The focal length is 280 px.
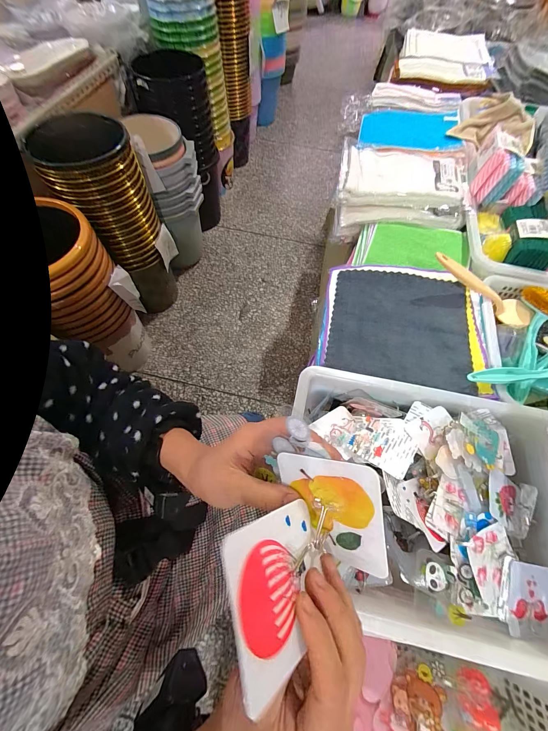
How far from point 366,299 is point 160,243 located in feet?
2.39

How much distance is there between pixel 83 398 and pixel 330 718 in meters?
0.33

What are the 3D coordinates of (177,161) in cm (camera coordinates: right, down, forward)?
(-31.3, -65.9, 91.4)

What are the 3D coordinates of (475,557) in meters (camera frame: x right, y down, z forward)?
(0.252, 0.240, 0.354)

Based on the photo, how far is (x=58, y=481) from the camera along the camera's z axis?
9.72 inches

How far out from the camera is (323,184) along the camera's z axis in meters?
1.55

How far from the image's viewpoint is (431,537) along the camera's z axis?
14.20 inches

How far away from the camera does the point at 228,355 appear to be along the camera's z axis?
108.8 centimetres

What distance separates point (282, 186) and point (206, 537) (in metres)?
1.66

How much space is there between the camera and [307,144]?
67.29 inches

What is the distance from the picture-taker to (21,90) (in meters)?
0.74

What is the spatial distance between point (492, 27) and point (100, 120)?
5.346ft

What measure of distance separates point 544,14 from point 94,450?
2277mm

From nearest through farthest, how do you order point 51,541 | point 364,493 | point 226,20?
1. point 364,493
2. point 51,541
3. point 226,20

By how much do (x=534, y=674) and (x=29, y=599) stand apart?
1.605 feet

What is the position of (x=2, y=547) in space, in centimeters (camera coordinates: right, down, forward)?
(-16.8, 11.3, 17.5)

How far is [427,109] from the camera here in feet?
2.98

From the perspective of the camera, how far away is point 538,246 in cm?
55.3

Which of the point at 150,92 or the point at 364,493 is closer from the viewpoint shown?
the point at 364,493

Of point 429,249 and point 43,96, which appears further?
point 43,96

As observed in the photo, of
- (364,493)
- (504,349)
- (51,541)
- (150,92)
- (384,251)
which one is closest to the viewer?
(364,493)

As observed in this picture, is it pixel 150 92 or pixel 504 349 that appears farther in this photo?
pixel 150 92

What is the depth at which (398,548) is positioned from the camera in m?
0.40
